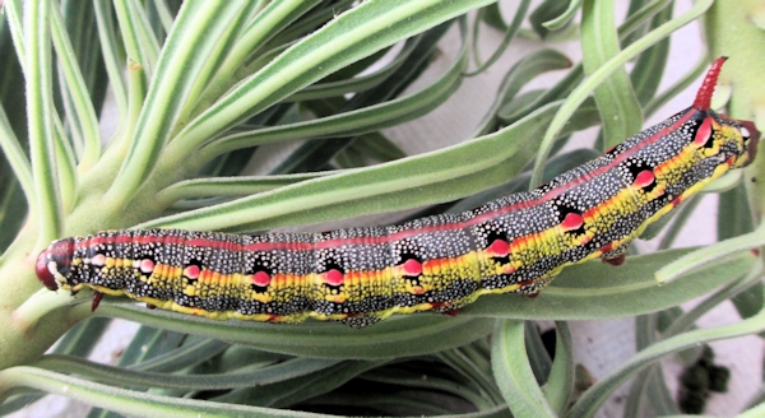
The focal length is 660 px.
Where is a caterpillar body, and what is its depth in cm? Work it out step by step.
Location: (418, 246)
Endpoints: (51, 287), (750, 159)
Size in the image = √((750 - 51)² + (287 - 159)²) = 711 px
Real size ≈ 7.0 cm
Depth = focal length · real size / size in the image = 660 · 7.0 / 711 = 6.5 cm
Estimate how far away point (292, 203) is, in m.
0.060
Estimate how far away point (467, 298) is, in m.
0.067
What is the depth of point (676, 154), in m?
0.067
